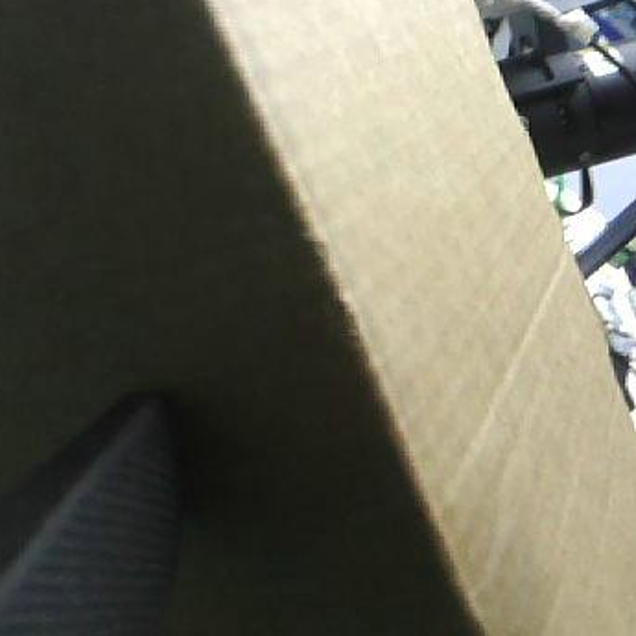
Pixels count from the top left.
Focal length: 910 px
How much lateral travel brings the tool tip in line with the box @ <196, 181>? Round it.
1 inch left

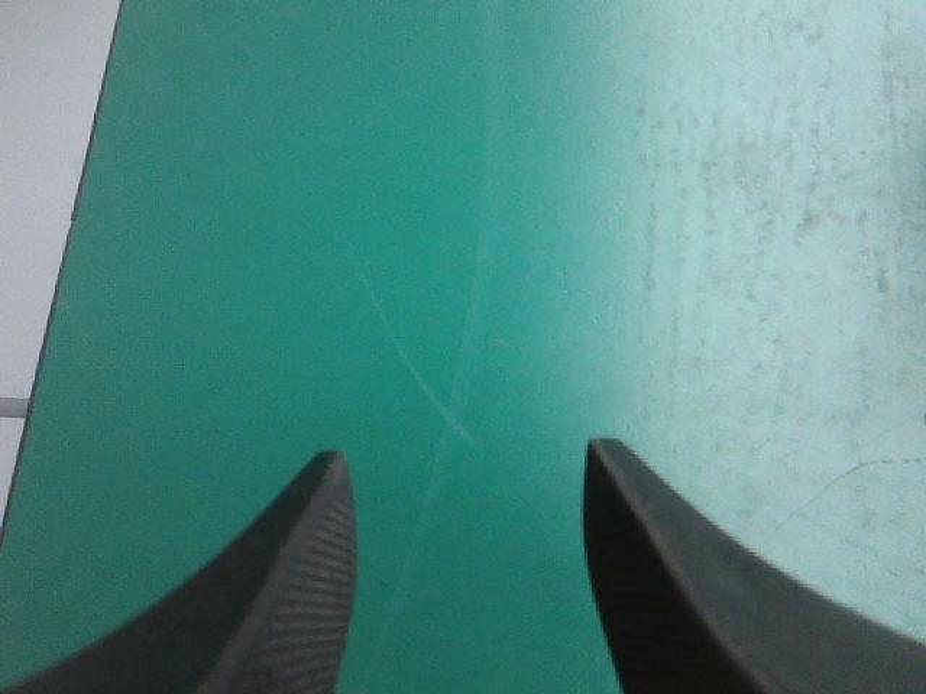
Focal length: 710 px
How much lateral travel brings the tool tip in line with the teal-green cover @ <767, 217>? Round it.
5 inches right

